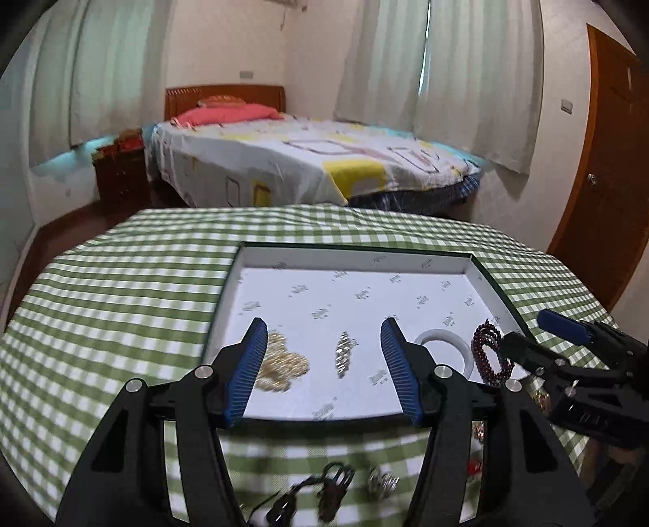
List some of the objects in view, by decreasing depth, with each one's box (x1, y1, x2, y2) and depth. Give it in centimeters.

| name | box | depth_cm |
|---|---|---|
| red pillow | [198, 95, 246, 107] | 169.4 |
| red pillow | [171, 104, 283, 127] | 154.6 |
| wooden nightstand | [93, 149, 151, 211] | 138.8 |
| bed | [149, 85, 481, 215] | 57.2 |
| white ring bangle | [415, 329, 475, 379] | 23.7 |
| black cord necklace | [471, 320, 514, 387] | 23.3 |
| silver earring | [335, 331, 352, 379] | 22.7 |
| gold brooch | [255, 331, 309, 392] | 19.1 |

